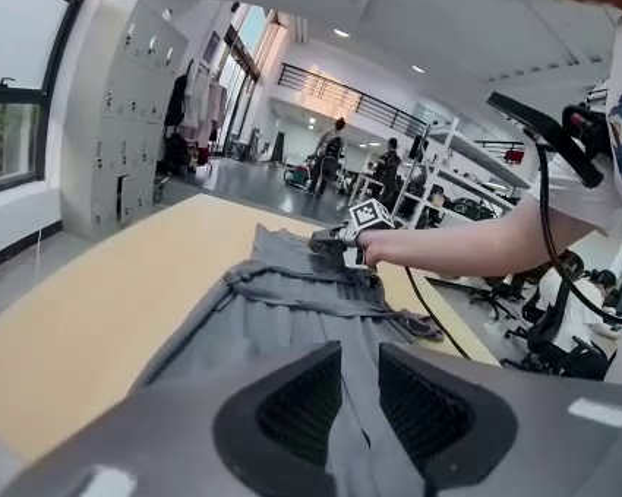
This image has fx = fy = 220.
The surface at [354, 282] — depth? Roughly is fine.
Roughly 60 cm.
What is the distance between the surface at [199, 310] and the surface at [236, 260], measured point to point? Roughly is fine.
Roughly 22 cm.
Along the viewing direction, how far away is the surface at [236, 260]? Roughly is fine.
Roughly 58 cm.
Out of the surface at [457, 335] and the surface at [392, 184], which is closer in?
The surface at [457, 335].
